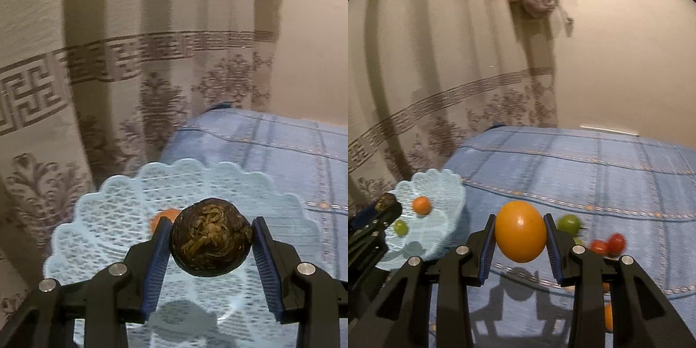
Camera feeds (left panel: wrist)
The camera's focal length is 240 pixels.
How far does the dark brown mottled fruit at (210, 237) lie from the point of view of this shot (centimetres)? Roughly is fine. Reply in plain English. Answer: Approximately 10 centimetres.
check: width of the dark brown mottled fruit at (210, 237) < 2 centimetres? Return a boolean. Answer: false
Depth to the pale blue lattice basket at (87, 239), please. (Unit: centimetres) Roughly is fine. Reply in plain English. Answer: Depth: 19 centimetres.
